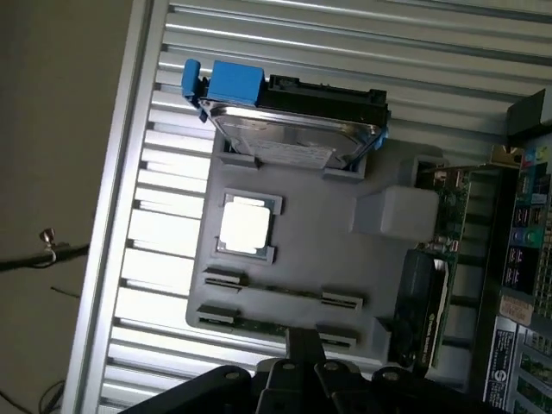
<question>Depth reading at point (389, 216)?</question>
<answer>184 millimeters</answer>
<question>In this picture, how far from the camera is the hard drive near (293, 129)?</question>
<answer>188 millimeters</answer>
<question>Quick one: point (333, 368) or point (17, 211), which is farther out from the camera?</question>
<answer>point (17, 211)</answer>
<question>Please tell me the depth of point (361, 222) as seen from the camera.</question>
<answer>273 millimeters</answer>
